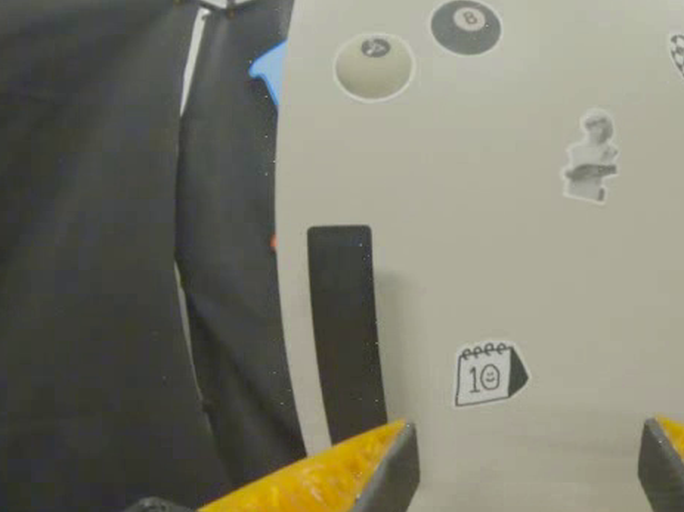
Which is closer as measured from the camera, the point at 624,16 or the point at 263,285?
the point at 624,16

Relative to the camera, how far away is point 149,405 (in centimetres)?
110.2

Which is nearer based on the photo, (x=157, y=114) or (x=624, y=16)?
(x=624, y=16)

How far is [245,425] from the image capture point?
1.18 meters

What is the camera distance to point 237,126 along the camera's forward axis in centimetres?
117.5

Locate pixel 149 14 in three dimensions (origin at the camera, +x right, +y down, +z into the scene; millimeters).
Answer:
(-596, -712, 1090)

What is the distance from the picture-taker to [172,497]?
42.62 inches

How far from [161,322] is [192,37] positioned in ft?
2.86

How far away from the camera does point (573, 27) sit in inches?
9.39

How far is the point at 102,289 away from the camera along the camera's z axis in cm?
105.3

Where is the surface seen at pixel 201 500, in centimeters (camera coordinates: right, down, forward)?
(-45.6, 74.0, 114.4)

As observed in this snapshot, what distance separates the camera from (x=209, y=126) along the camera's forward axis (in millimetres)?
1214

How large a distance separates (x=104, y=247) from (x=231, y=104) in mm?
510

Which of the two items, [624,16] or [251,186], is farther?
[251,186]

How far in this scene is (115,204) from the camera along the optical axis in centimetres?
108.7

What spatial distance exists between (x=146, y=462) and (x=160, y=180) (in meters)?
0.79

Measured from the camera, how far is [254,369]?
3.757 ft

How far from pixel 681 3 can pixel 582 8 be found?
3.56 inches

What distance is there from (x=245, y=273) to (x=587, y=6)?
100.7cm

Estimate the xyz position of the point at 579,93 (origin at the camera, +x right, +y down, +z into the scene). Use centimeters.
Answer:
(12.9, -10.9, 23.8)

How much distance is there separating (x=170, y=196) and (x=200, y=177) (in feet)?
0.32
